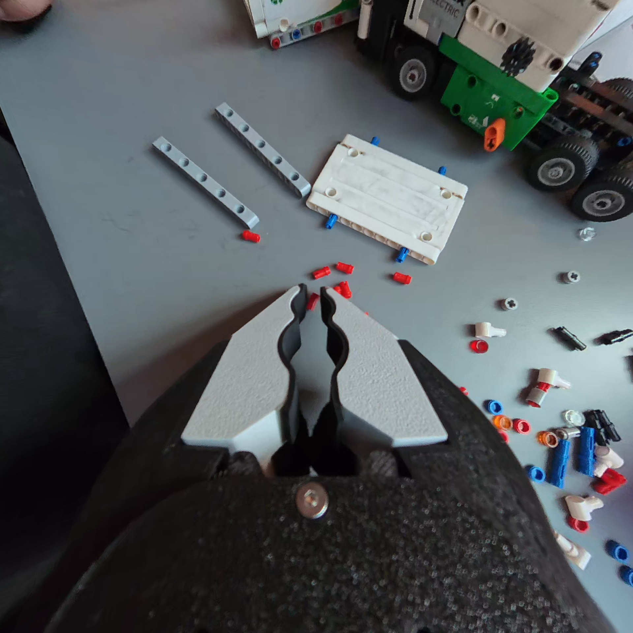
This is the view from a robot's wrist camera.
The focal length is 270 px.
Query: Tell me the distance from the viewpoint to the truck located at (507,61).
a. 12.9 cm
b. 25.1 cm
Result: a.
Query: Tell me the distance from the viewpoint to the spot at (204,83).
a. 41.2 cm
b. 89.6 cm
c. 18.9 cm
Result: c.
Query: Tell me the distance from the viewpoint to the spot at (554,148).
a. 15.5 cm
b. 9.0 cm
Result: a.
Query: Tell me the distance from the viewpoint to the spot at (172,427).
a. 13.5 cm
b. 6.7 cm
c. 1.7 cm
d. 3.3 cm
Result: b.
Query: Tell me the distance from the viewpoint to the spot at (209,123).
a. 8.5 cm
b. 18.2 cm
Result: b.
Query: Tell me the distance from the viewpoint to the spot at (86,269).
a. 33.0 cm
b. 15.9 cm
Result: b.
